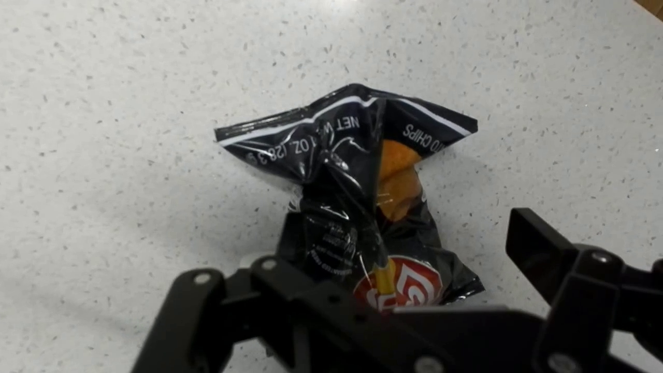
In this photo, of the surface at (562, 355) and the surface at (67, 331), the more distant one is the surface at (67, 331).
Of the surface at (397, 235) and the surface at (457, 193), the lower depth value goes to the surface at (397, 235).
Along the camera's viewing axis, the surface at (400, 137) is 0.171 meters out.
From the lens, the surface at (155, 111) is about 0.209 meters away.
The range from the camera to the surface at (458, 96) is 0.222 meters.
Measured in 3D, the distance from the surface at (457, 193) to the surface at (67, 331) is 0.255 meters.
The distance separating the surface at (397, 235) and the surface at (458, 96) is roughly 0.091 meters.
